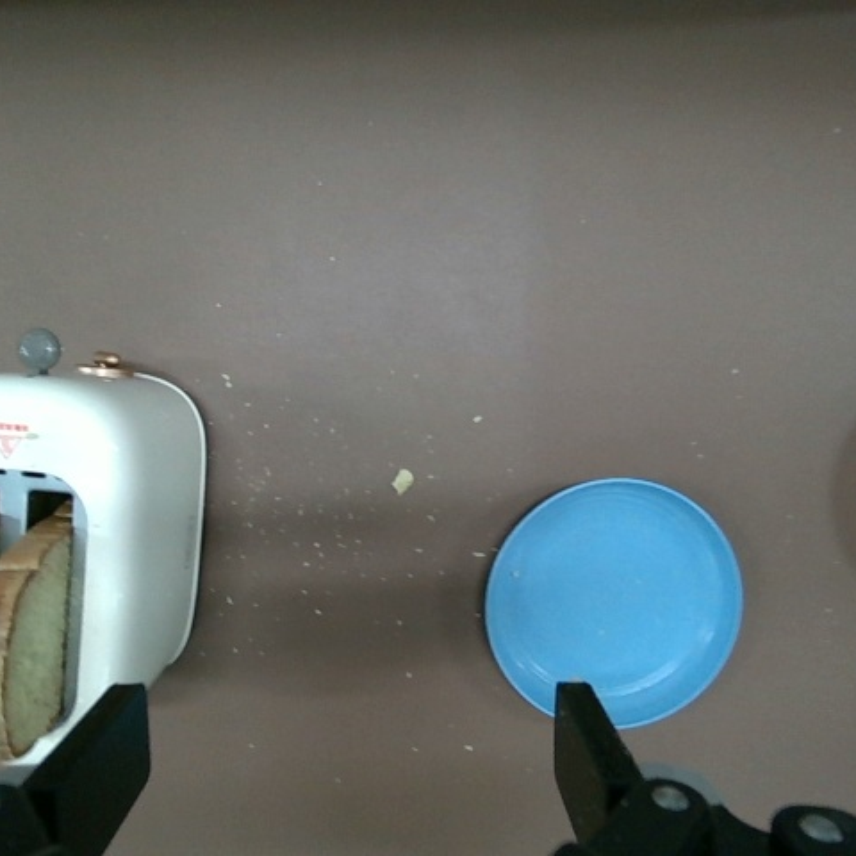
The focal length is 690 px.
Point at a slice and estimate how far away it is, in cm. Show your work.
Location: (16, 625)
Endpoints: (11, 759), (21, 540)
Size in the image = √((21 - 11)² + (759 - 540)²) = 219 px
Actual size ≈ 10.4 cm
Distance = focal length × actual size / size in the image = 690 × 10.4 / 219 = 32.8 cm
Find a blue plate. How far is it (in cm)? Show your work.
Location: (614, 589)
Endpoints: (490, 578), (739, 623)
Size in the image = √((739 - 490)² + (623 - 578)²) = 253 px
Actual size ≈ 19.7 cm
Distance = focal length × actual size / size in the image = 690 × 19.7 / 253 = 53.7 cm
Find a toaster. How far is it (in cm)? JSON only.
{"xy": [102, 436], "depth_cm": 37.6}
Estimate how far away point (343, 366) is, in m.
0.533
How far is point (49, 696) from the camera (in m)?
0.370
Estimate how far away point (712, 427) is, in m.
0.543
